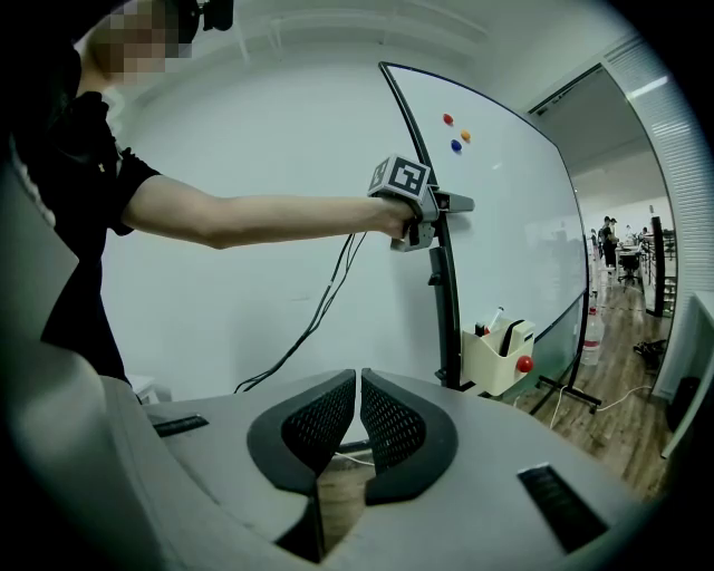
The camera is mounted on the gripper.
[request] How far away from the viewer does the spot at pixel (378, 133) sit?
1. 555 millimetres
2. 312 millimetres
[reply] 2
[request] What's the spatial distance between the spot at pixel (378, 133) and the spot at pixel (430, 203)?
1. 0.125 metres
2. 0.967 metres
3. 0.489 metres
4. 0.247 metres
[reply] 4
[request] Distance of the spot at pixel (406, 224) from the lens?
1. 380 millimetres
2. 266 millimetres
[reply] 2
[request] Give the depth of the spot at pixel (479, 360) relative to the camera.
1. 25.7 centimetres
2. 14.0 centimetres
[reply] 1
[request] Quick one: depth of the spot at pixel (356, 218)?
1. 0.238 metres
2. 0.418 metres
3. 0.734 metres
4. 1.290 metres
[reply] 1
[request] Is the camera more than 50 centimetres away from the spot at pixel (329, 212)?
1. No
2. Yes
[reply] 1
